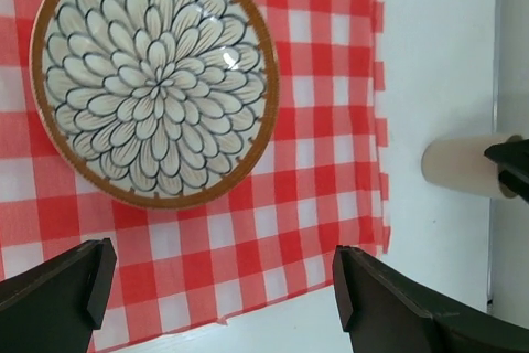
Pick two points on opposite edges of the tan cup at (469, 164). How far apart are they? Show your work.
Actual size ≈ 6.7 cm
Endpoints: (468, 191), (472, 136)
Size in the image = √((472 - 468)² + (191 - 136)²) = 55 px
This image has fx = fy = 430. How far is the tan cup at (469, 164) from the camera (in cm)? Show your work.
Distance = focal length · actual size / size in the image = 430 · 6.7 / 55 = 52.4 cm
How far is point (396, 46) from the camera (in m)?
0.519
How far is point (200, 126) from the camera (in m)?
0.384
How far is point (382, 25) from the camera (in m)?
0.491
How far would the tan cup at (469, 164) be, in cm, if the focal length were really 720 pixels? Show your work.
Distance = focal length · actual size / size in the image = 720 · 6.7 / 55 = 87.7 cm
